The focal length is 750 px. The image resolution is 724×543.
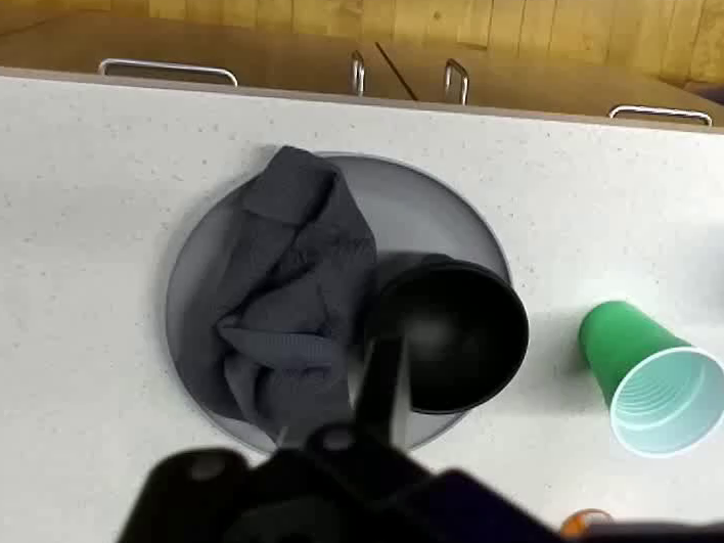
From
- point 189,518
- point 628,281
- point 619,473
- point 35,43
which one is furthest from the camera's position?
point 35,43

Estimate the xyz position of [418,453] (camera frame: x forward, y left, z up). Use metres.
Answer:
(0.648, -0.050, -0.158)

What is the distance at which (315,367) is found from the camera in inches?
21.19

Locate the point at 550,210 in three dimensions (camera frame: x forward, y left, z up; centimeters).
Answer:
(57.0, -14.7, 4.8)

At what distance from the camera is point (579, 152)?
55.4 cm

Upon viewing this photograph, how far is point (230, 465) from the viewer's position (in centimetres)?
11.1

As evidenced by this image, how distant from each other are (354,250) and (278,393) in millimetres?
118

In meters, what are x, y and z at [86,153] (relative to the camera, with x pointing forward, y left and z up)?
(0.535, 0.183, 0.079)

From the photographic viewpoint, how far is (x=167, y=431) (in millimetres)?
623

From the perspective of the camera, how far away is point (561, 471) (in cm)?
66.8

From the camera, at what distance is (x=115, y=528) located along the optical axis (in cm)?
65.6

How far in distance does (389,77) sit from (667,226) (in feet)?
1.50

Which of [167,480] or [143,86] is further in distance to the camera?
[143,86]

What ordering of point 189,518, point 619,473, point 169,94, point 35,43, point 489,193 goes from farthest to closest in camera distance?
1. point 35,43
2. point 619,473
3. point 489,193
4. point 169,94
5. point 189,518

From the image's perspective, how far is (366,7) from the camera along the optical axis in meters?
1.33

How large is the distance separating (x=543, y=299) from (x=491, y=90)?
0.35 metres

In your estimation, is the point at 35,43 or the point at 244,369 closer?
the point at 244,369

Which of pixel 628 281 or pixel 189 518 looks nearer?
pixel 189 518

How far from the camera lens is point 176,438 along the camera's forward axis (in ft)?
2.05

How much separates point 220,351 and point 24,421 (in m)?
0.16

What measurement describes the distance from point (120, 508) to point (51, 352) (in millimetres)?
151

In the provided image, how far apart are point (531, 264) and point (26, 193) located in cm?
36.5

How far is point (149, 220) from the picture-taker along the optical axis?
0.56 metres
